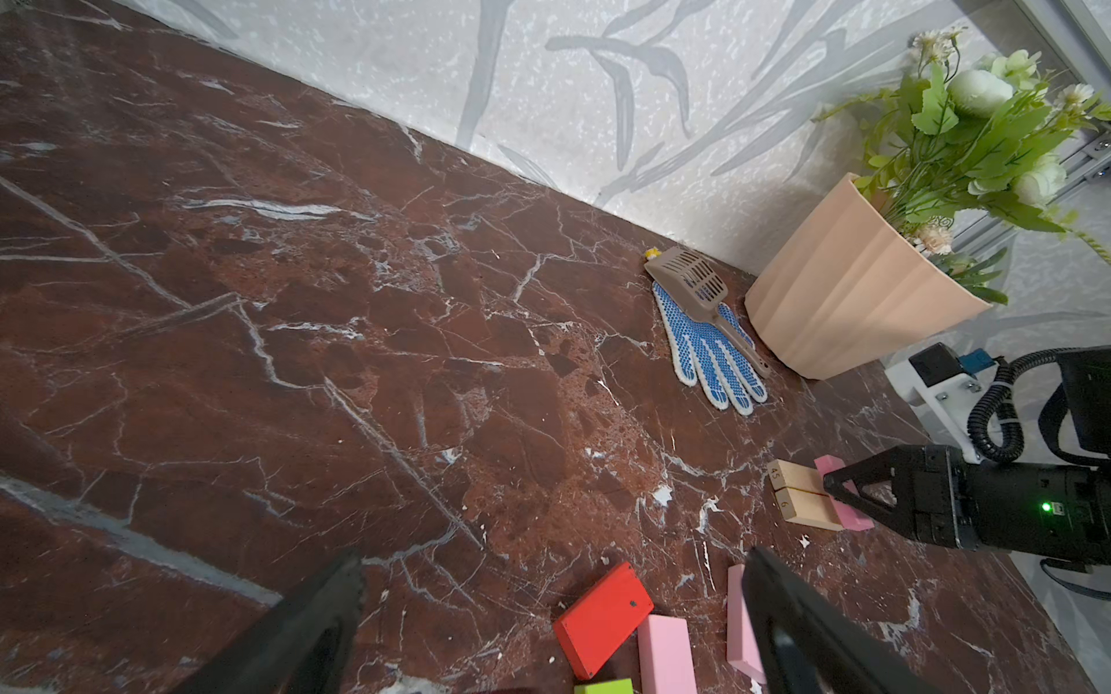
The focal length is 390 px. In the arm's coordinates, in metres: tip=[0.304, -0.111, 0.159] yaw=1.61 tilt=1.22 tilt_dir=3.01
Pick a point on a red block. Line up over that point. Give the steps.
Red block: pixel (615, 605)
Going straight down, the gripper lands at: (418, 645)
Offset right in the image: about 0.109 m
Offset up in the image: about 0.021 m
Image right, in the arm's axes = (cos(yaw), sin(yaw)) = (cos(1.61), sin(1.61)) = (-0.039, 0.999)
Image up, in the arm's axes = (-sin(yaw), cos(yaw)) = (-0.999, -0.039)
Move = offset right * image right + offset up * image up = 0.109 * (-0.039, 0.999) + 0.021 * (-0.999, -0.039) = (-0.025, 0.108) m
New position = tip + move = (0.304, -0.111) + (-0.025, 0.108) = (0.279, -0.003) m
Length of the move = sqrt((-0.025)^2 + 0.108^2) = 0.111 m
Lined up before moving (within 0.02 m)? 0.111 >= 0.02, so no
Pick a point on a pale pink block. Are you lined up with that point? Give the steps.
Pale pink block: pixel (854, 521)
Going straight down, the gripper lands at: (418, 645)
Offset right in the image: about 0.377 m
Offset up in the image: about 0.099 m
Image right, in the arm's axes = (cos(yaw), sin(yaw)) = (cos(1.61), sin(1.61)) = (-0.039, 0.999)
Image up, in the arm's axes = (-sin(yaw), cos(yaw)) = (-0.999, -0.039)
Move = offset right * image right + offset up * image up = 0.377 * (-0.039, 0.999) + 0.099 * (-0.999, -0.039) = (-0.114, 0.373) m
New position = tip + move = (0.304, -0.111) + (-0.114, 0.373) = (0.190, 0.262) m
Length of the move = sqrt((-0.114)^2 + 0.373^2) = 0.390 m
Lined up (within 0.02 m)? 0.390 >= 0.02, so no
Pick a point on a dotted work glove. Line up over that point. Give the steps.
Dotted work glove: pixel (707, 360)
Going straight down, the gripper lands at: (418, 645)
Offset right in the image: about 0.264 m
Offset up in the image: about 0.254 m
Image right, in the arm's axes = (cos(yaw), sin(yaw)) = (cos(1.61), sin(1.61)) = (-0.039, 0.999)
Image up, in the arm's axes = (-sin(yaw), cos(yaw)) = (-0.999, -0.039)
Move = offset right * image right + offset up * image up = 0.264 * (-0.039, 0.999) + 0.254 * (-0.999, -0.039) = (-0.264, 0.254) m
New position = tip + move = (0.304, -0.111) + (-0.264, 0.254) = (0.040, 0.143) m
Length of the move = sqrt((-0.264)^2 + 0.254^2) = 0.366 m
Lined up before moving (within 0.02 m)? 0.366 >= 0.02, so no
